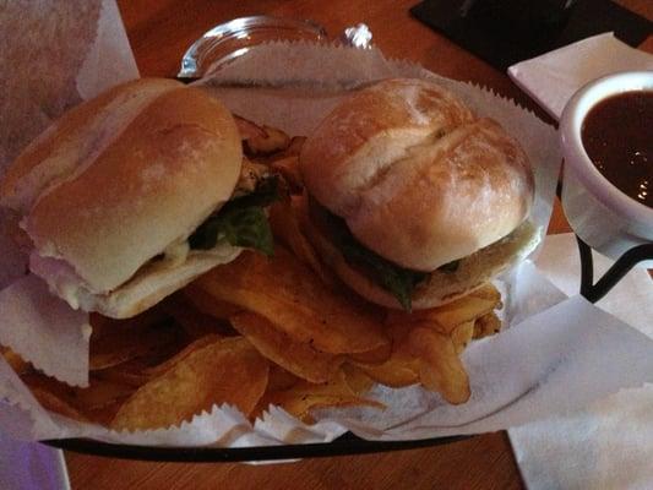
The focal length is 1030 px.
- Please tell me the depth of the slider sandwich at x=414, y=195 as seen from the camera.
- 359 mm.
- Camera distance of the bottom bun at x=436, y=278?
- 376 mm.
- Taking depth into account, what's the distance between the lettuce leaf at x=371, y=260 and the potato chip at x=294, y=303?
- 33 mm.
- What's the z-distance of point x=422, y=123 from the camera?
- 380 mm.
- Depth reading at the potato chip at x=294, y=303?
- 364 mm.
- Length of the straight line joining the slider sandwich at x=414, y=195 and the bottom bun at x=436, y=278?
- 36 mm.
